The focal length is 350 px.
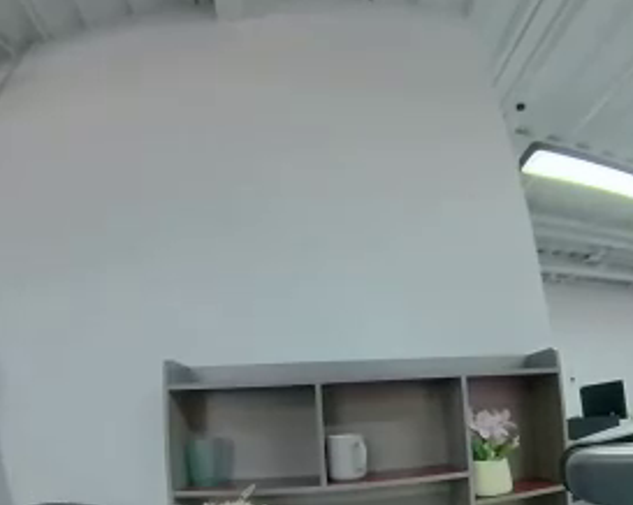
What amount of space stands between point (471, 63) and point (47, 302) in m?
1.665

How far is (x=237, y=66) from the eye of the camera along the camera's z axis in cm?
129.6

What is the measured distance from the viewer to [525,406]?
0.723m

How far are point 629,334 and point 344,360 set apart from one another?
15.097 feet

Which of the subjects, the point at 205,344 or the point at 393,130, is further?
the point at 393,130

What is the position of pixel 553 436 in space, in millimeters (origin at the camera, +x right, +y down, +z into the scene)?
(552, 393, 619)

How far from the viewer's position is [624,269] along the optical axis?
3.443 metres

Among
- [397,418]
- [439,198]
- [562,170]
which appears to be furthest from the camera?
[562,170]

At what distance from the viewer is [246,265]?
0.916 metres

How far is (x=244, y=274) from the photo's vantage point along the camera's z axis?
90.4 cm

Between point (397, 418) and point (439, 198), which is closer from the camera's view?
point (397, 418)

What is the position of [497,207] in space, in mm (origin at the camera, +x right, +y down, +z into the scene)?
(534, -162, 1019)

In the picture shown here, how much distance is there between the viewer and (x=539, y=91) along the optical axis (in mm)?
1906

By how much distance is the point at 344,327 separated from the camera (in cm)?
83.4

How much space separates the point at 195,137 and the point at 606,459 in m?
1.223

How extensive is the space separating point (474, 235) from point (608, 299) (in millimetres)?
4097

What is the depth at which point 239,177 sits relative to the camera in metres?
1.048

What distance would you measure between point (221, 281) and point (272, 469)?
1.565 ft

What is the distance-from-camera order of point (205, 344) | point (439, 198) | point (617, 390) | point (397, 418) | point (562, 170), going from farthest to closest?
point (617, 390), point (562, 170), point (439, 198), point (205, 344), point (397, 418)

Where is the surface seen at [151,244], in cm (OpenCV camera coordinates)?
(-44.1, -3.9, 95.5)

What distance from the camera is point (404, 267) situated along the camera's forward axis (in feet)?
2.991

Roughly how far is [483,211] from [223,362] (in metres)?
0.835

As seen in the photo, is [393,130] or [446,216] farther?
[393,130]
